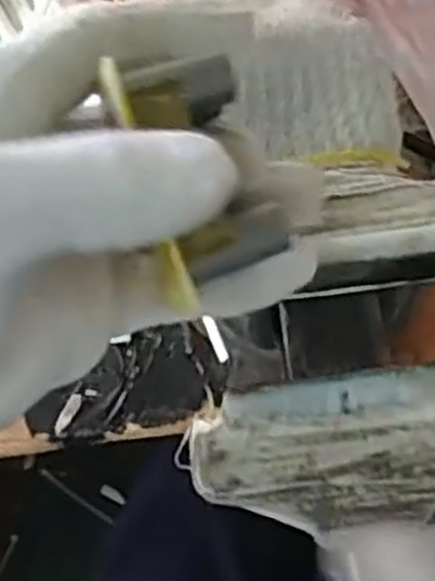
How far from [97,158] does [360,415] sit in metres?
0.124

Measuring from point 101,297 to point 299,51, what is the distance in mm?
151

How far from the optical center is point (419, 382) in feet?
0.873

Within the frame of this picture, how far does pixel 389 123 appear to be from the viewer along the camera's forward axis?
12.70 inches

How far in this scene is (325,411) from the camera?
0.875 ft

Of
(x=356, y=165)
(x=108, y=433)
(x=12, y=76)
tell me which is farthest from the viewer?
(x=108, y=433)

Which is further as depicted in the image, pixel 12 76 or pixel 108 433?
pixel 108 433

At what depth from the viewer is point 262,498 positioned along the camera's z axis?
269 millimetres

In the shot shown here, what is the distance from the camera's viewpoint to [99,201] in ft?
0.629

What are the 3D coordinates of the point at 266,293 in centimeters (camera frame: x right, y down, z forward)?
(1.5, 0.1, 26.4)

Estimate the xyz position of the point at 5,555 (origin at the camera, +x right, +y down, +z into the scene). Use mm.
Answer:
(-277, 346, 1144)

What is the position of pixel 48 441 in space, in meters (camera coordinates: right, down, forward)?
(-0.079, 0.070, 0.404)

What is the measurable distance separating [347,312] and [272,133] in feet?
0.242

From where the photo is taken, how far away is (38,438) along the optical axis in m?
0.403

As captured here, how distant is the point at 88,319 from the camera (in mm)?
238

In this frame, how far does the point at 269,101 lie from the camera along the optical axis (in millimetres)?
325

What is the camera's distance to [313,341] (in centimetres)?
31.9

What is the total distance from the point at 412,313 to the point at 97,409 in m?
0.158

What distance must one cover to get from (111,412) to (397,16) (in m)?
0.275

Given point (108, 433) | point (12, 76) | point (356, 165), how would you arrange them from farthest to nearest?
point (108, 433), point (356, 165), point (12, 76)

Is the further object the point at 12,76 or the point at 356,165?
the point at 356,165
